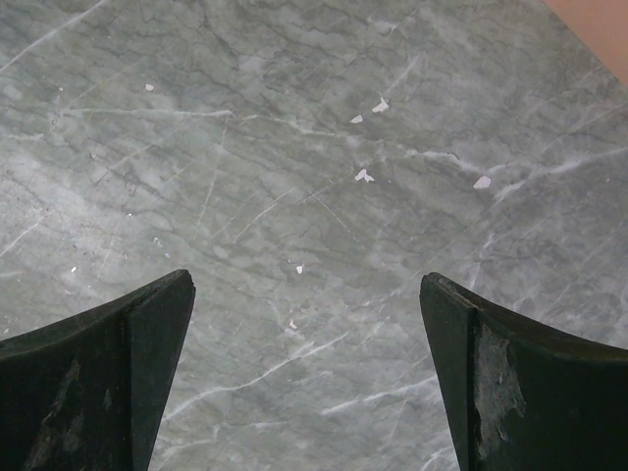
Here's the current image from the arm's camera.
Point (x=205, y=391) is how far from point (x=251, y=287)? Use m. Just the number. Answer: 0.07
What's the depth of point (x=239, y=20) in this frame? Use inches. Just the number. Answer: 8
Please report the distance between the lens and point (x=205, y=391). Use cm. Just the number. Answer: 24
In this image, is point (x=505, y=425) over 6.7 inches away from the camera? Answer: No.
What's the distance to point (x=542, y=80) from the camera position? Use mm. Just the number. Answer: 227
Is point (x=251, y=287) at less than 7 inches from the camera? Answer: No.
